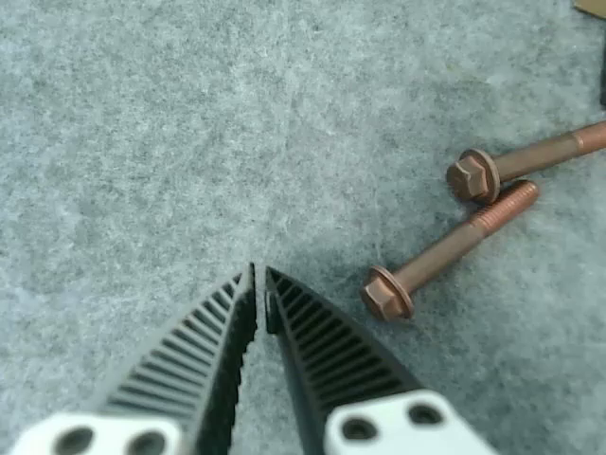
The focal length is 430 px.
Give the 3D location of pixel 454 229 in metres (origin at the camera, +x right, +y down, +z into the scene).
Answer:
(0.051, -0.001, 0.143)

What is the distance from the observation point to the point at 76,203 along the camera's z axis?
154mm

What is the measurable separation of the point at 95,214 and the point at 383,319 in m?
0.107

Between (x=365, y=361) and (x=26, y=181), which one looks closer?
(x=365, y=361)

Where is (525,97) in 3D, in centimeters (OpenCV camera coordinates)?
(8.3, -5.0, 15.9)

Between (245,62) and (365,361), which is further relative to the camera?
(245,62)

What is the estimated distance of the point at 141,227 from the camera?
0.498ft

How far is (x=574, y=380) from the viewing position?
143 mm

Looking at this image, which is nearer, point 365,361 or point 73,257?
point 365,361

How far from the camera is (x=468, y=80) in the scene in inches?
6.32

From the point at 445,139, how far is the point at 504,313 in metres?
0.064

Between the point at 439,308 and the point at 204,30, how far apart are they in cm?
13.5

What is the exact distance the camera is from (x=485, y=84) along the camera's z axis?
16.0cm

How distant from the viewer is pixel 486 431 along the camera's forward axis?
0.140 m

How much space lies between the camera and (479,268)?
14.8 centimetres

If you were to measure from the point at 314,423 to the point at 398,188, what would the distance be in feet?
0.307

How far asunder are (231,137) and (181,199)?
0.029 metres

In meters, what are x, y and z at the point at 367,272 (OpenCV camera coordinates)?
(0.023, 0.014, 0.147)

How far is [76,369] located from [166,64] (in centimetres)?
11.3

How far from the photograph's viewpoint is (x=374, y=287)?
13.4 cm

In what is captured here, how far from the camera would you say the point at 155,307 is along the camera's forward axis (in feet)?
0.480
